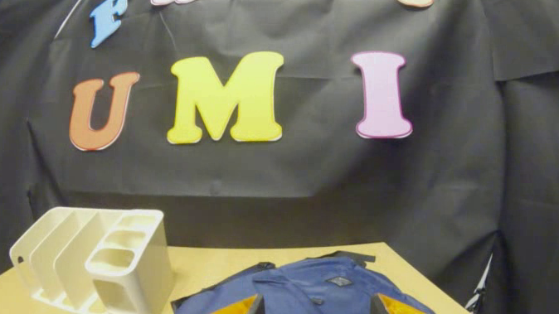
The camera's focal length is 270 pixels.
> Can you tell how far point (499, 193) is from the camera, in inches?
roughly 24 inches
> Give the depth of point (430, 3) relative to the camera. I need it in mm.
roughly 683 millimetres
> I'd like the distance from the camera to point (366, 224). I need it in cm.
roughly 76 centimetres
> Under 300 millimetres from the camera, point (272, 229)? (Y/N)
N
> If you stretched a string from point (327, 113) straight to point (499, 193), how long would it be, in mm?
roughly 618 millimetres
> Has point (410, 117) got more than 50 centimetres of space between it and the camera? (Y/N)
Y
